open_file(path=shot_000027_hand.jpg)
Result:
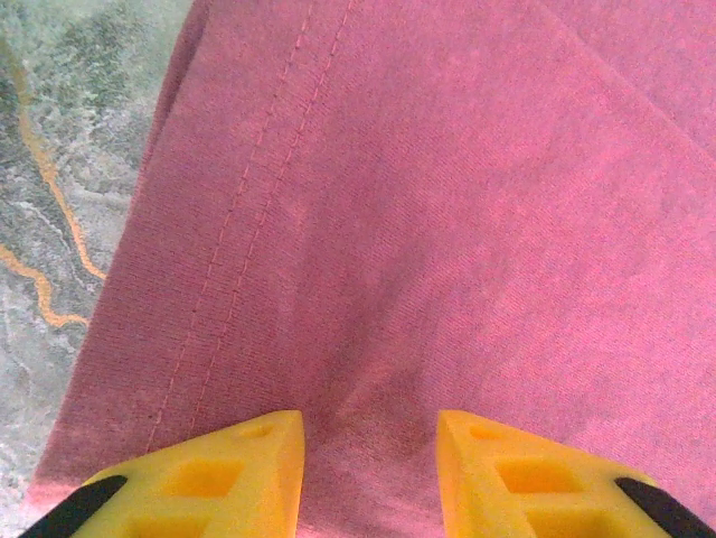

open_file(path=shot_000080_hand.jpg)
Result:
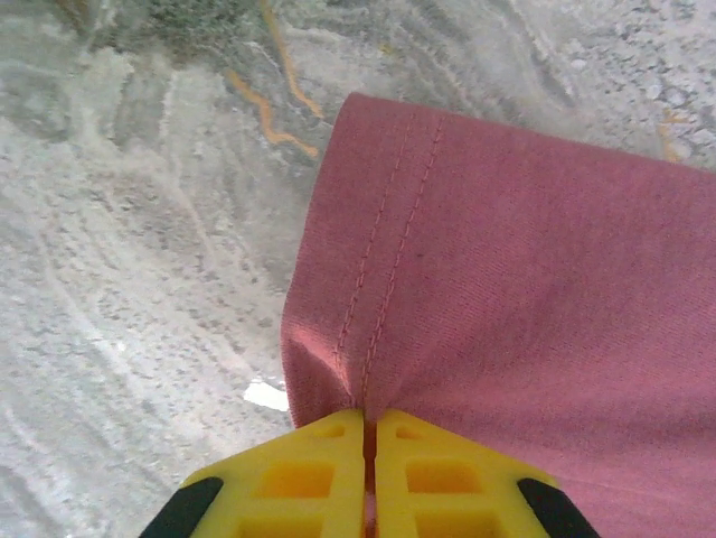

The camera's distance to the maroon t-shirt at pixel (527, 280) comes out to 4 inches.
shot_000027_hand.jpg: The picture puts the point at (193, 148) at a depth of 3 inches.
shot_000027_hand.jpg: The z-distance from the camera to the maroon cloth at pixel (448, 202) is 4 inches.
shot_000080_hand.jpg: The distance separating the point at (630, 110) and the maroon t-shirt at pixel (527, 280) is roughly 2 inches.
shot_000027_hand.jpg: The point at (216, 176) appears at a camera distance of 3 inches.
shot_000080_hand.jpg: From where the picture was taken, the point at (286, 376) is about 4 inches away.
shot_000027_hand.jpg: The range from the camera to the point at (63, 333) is 3 inches.
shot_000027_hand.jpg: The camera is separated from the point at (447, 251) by 4 inches.
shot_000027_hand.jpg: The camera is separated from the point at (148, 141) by 3 inches.
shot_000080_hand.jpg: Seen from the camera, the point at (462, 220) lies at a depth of 4 inches.
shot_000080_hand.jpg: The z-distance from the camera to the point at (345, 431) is 3 inches.
